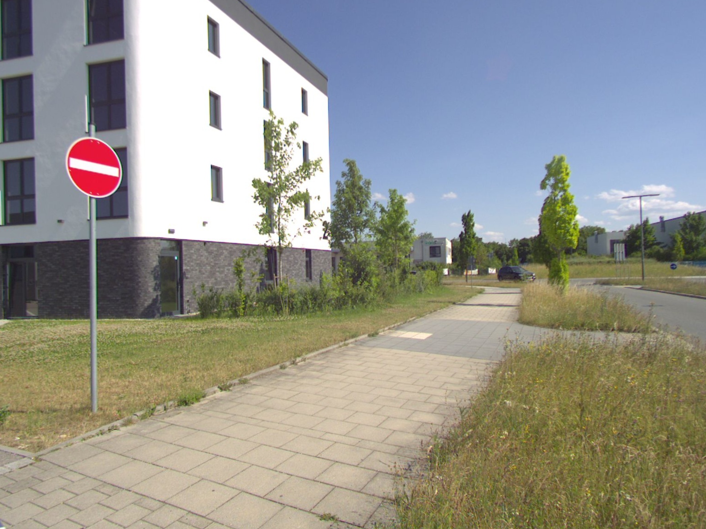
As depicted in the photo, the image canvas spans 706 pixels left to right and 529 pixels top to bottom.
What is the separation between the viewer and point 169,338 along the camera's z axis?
9.63 metres

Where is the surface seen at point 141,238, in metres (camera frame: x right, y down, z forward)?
(-7.60, -0.93, 16.01)

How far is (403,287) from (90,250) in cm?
1430

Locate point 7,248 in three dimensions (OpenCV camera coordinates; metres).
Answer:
(-13.63, -0.61, 17.21)

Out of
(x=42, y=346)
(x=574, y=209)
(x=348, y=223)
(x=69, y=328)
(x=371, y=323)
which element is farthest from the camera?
(x=348, y=223)

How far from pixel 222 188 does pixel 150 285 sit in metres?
5.88

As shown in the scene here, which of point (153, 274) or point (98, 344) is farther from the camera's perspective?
point (153, 274)

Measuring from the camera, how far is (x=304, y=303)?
47.5 ft

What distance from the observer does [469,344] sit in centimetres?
939

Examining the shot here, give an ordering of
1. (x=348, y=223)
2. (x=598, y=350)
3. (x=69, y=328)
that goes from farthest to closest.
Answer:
1. (x=348, y=223)
2. (x=69, y=328)
3. (x=598, y=350)

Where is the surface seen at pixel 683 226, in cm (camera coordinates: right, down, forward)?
(5397, -613, 7904)

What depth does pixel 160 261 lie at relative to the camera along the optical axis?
16.4 metres

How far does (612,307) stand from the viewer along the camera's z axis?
1257 cm

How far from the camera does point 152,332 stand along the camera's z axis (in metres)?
11.2

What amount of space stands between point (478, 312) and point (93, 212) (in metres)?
14.6

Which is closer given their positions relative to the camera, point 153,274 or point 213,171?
point 153,274

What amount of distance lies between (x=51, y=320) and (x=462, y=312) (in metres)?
15.1

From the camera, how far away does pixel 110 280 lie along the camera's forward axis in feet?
52.8

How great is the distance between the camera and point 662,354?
6585mm

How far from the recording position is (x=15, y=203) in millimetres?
17584

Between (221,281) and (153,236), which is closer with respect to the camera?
(153,236)

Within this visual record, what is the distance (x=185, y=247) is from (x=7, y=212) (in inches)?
287

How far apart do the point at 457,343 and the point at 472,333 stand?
1.67 meters
